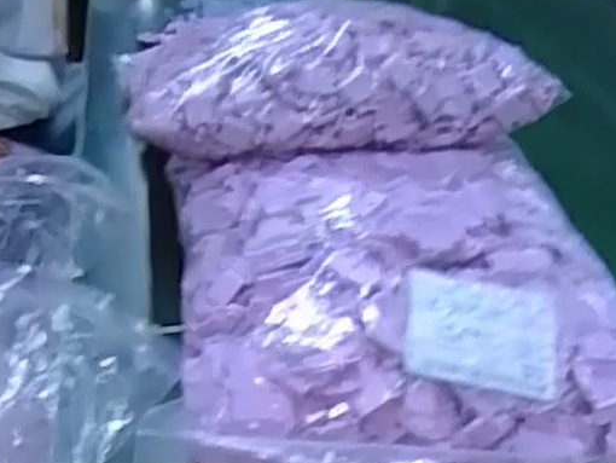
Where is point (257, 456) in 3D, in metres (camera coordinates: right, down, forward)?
(-0.024, 0.108, 0.451)

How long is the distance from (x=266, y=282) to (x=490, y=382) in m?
0.131

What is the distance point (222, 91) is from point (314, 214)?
11.3cm

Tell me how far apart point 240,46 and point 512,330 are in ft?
0.882

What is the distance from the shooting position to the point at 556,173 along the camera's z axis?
172.2 cm

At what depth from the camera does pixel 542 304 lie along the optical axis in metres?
0.499

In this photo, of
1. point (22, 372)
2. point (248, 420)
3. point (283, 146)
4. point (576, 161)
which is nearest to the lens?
point (248, 420)

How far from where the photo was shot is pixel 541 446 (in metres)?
0.476

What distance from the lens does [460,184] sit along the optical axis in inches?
22.77

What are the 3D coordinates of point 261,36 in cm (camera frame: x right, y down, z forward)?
(-3.2, -13.3, 63.7)

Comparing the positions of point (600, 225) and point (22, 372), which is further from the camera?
point (600, 225)

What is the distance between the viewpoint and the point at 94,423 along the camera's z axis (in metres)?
0.483

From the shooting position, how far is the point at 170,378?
1.631 feet

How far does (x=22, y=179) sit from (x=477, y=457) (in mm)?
364

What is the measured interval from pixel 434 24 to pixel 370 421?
1.020 ft

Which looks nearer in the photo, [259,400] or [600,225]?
[259,400]

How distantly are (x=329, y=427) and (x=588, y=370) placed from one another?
0.139m

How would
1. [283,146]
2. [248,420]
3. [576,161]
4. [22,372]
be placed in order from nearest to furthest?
[248,420] → [22,372] → [283,146] → [576,161]

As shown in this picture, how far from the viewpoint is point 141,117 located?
58.5 centimetres

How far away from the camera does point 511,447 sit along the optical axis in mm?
473

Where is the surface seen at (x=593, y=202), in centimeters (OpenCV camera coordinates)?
(52.4, -5.3, 170.6)

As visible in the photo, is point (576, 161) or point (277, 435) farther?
point (576, 161)

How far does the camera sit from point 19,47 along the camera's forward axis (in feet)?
3.957
